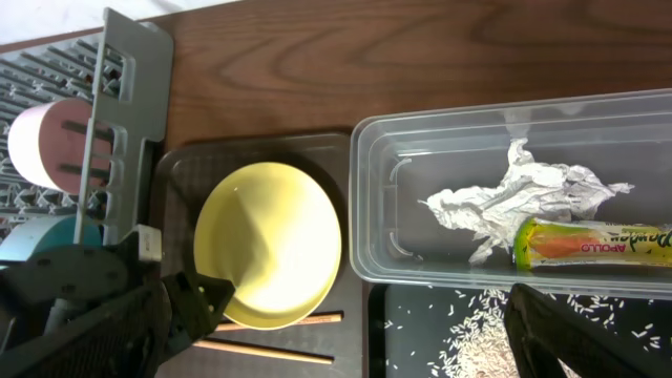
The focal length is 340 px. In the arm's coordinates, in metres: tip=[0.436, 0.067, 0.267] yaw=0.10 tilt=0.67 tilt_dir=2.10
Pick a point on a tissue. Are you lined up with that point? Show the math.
Tissue: pixel (551, 192)
Going straight down, the gripper lands at: (406, 270)
Error right in the image ≈ 0.120 m
Error up in the image ≈ 0.065 m
Image right, in the arm's axes = (cos(yaw), sin(yaw)) = (cos(0.10), sin(0.10)) = (0.995, 0.100)
Image up, in the arm's axes = (-sin(yaw), cos(yaw)) = (-0.100, 0.995)
Move = error right * image right + error up * image up = 0.120 * (0.995, 0.100) + 0.065 * (-0.100, 0.995) = (0.113, 0.077) m
Goal = tip + move = (0.436, 0.067) + (0.113, 0.077) = (0.549, 0.144) m
Length of the move = sqrt(0.113^2 + 0.077^2) = 0.137 m
Lined up (within 0.02 m)? 0.137 >= 0.02, so no
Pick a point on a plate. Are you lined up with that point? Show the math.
Plate: pixel (267, 239)
Going straight down, the gripper lands at: (406, 270)
Error right in the image ≈ -0.171 m
Error up in the image ≈ 0.025 m
Image right, in the arm's axes = (cos(yaw), sin(yaw)) = (cos(0.10), sin(0.10)) = (0.995, 0.100)
Image up, in the arm's axes = (-sin(yaw), cos(yaw)) = (-0.100, 0.995)
Move = error right * image right + error up * image up = -0.171 * (0.995, 0.100) + 0.025 * (-0.100, 0.995) = (-0.173, 0.008) m
Goal = tip + move = (0.436, 0.067) + (-0.173, 0.008) = (0.263, 0.075) m
Length of the move = sqrt((-0.173)^2 + 0.008^2) = 0.173 m
Lined up (within 0.02 m)? 0.173 >= 0.02, so no
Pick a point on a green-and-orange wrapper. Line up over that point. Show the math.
Green-and-orange wrapper: pixel (553, 243)
Going straight down, the gripper lands at: (406, 270)
Error right in the image ≈ 0.118 m
Error up in the image ≈ 0.021 m
Image right, in the arm's axes = (cos(yaw), sin(yaw)) = (cos(0.10), sin(0.10)) = (0.995, 0.100)
Image up, in the arm's axes = (-sin(yaw), cos(yaw)) = (-0.100, 0.995)
Move = error right * image right + error up * image up = 0.118 * (0.995, 0.100) + 0.021 * (-0.100, 0.995) = (0.115, 0.033) m
Goal = tip + move = (0.436, 0.067) + (0.115, 0.033) = (0.551, 0.100) m
Length of the move = sqrt(0.115^2 + 0.033^2) = 0.120 m
Lined up before the move (within 0.02 m)? 0.120 >= 0.02, so no
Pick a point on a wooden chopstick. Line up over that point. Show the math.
Wooden chopstick: pixel (221, 345)
Going straight down, the gripper lands at: (406, 270)
Error right in the image ≈ -0.228 m
Error up in the image ≈ -0.099 m
Image right, in the arm's axes = (cos(yaw), sin(yaw)) = (cos(0.10), sin(0.10)) = (0.995, 0.100)
Image up, in the arm's axes = (-sin(yaw), cos(yaw)) = (-0.100, 0.995)
Move = error right * image right + error up * image up = -0.228 * (0.995, 0.100) + (-0.099) * (-0.100, 0.995) = (-0.217, -0.121) m
Goal = tip + move = (0.436, 0.067) + (-0.217, -0.121) = (0.219, -0.054) m
Length of the move = sqrt((-0.217)^2 + (-0.121)^2) = 0.248 m
Lined up before the move (within 0.02 m)? 0.248 >= 0.02, so no
